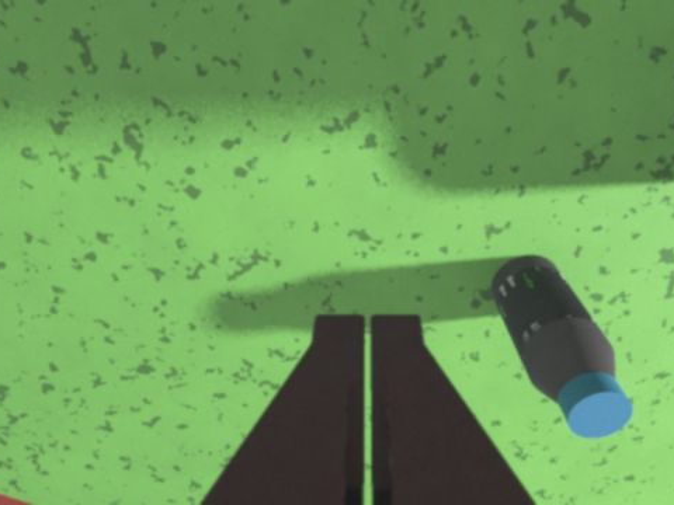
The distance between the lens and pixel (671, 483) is 43.1 cm.
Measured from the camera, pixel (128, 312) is 34.8 cm away.
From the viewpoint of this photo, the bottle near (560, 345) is 25.3 cm away.
